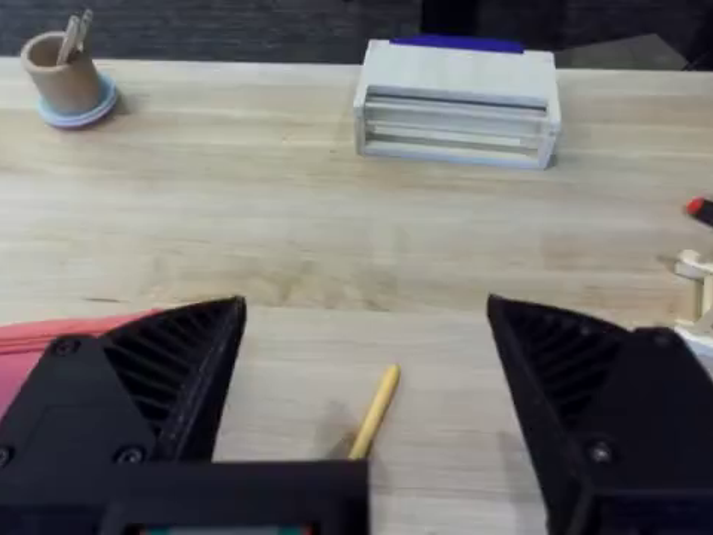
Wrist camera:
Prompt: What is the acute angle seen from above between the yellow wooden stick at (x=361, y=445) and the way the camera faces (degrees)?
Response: 27°.

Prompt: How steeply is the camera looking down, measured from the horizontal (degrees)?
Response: 57°.

